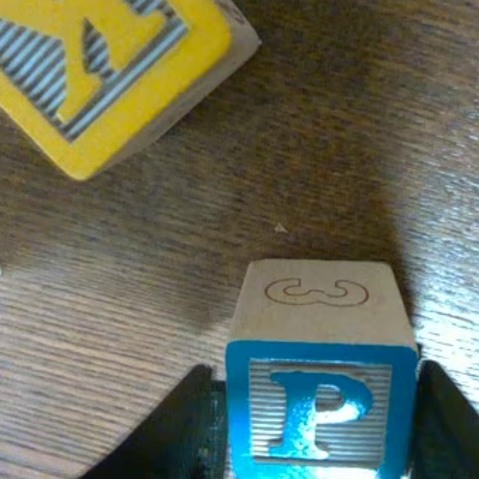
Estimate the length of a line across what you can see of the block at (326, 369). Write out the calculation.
Real span ≈ 3.0 cm
Opposite edges: (226, 369), (416, 369)
Span in pixels = 416 - 226 = 190 px
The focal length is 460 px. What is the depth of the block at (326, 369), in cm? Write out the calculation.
Distance from the camera = focal length · real span / span in pixels = 460 · 3.0 / 190 = 7.3 cm
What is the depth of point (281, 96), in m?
0.090
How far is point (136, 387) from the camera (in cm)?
11.6
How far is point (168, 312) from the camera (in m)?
0.108
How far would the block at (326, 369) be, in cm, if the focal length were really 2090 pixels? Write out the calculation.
Distance from the camera = focal length · real span / span in pixels = 2090 · 3.0 / 190 = 33.0 cm
